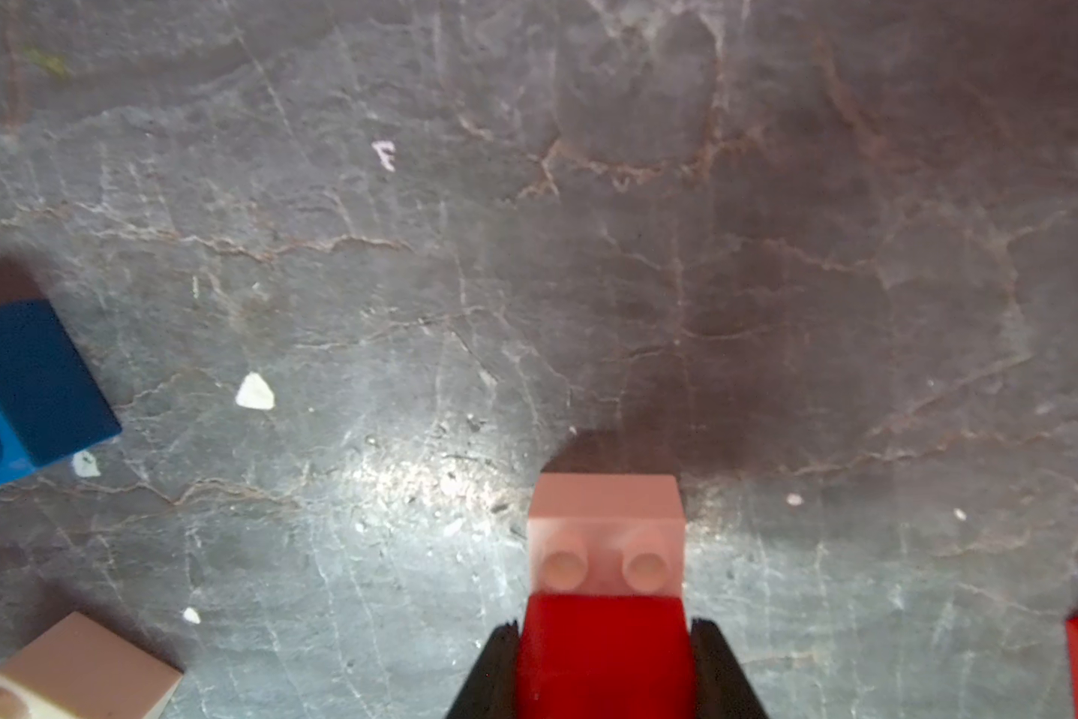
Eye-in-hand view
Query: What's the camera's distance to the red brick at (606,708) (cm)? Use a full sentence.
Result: The estimated depth of the red brick at (606,708) from the camera is 8.5 cm.
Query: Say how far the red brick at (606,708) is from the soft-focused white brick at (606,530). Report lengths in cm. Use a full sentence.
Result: The actual distance between the red brick at (606,708) and the soft-focused white brick at (606,530) is close to 2.8 cm.
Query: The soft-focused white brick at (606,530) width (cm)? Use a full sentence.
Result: The width across the soft-focused white brick at (606,530) works out to 3.2 cm.
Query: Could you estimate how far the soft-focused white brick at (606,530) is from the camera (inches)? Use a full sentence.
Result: In this image, the depth of the soft-focused white brick at (606,530) is roughly 4.0 in.
